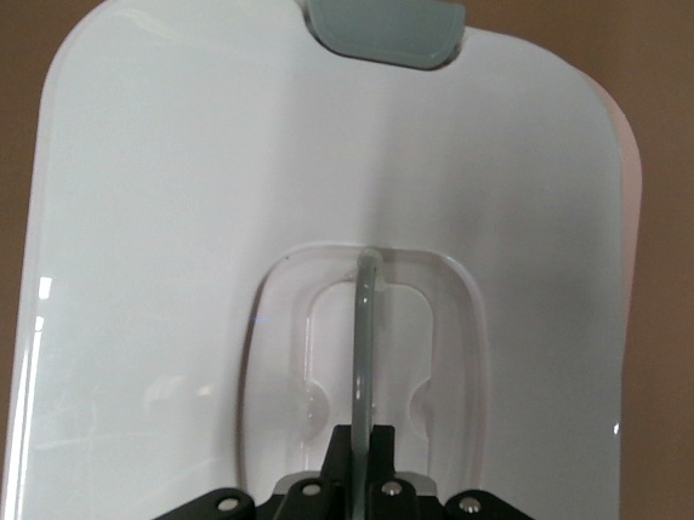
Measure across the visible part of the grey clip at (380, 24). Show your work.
True span ≈ 6.8 cm
Edge pixels: (307, 10), (460, 40)
Apparent span = √((460 - 307)² + (40 - 10)²) = 156 px
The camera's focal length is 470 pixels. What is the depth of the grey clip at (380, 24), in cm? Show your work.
Distance = focal length · true span / apparent span = 470 · 6.8 / 156 = 20.5 cm
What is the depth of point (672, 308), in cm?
38.0
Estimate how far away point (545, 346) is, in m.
0.213
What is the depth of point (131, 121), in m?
0.181
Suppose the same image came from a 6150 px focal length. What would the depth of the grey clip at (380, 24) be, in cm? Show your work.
Distance = focal length · true span / apparent span = 6150 · 6.8 / 156 = 268.1 cm
